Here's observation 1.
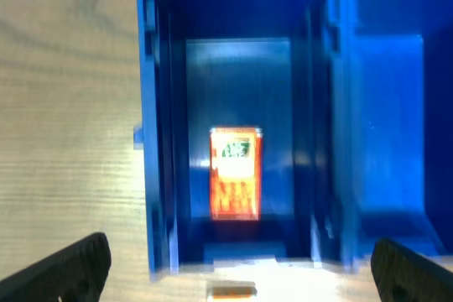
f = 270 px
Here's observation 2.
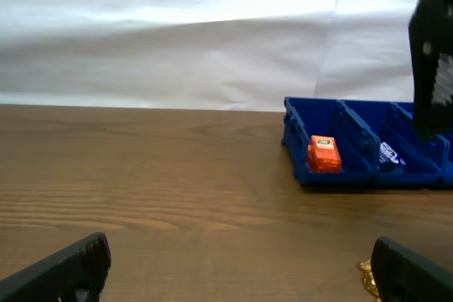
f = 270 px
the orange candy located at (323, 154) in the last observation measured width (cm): 4.6
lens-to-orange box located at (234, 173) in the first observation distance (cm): 16.6
